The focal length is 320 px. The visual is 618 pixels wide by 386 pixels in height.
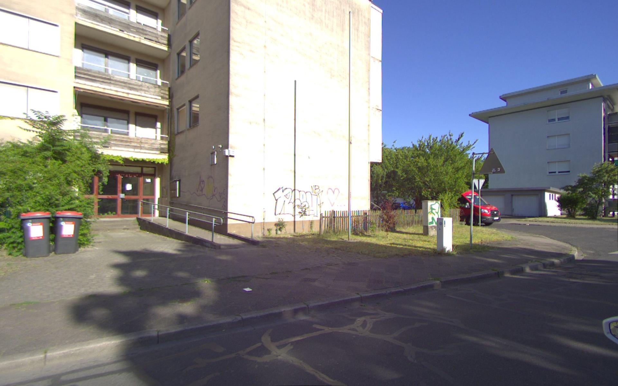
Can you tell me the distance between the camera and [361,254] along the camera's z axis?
27.8 ft

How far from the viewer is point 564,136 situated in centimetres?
3427

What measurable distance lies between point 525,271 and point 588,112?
35826 millimetres

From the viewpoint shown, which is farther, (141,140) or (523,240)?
(141,140)

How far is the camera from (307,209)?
14412mm

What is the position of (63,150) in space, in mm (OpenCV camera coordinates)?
(-7441, -1307, 9515)

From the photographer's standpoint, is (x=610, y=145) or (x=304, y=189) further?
(x=610, y=145)

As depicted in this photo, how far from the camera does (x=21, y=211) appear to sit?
8024mm

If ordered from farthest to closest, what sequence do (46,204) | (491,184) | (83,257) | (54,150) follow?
(491,184), (54,150), (46,204), (83,257)

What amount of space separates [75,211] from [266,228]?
6277 millimetres

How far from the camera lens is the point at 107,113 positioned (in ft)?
53.0

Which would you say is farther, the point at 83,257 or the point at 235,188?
the point at 235,188

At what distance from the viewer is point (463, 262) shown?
25.5 feet

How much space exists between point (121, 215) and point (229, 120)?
9073 millimetres

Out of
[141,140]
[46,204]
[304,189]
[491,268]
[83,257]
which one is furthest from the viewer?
[141,140]

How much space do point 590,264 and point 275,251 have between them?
8.21 m

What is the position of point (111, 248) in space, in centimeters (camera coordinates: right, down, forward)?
(-569, 145, 903)

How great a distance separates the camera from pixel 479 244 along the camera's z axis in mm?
10249

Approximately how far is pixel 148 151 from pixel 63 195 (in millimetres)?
7745

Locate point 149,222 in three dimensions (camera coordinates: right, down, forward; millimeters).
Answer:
(-6980, 1135, 13666)

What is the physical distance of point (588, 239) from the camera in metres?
13.2

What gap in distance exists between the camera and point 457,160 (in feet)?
64.0

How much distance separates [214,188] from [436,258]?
8.45 m
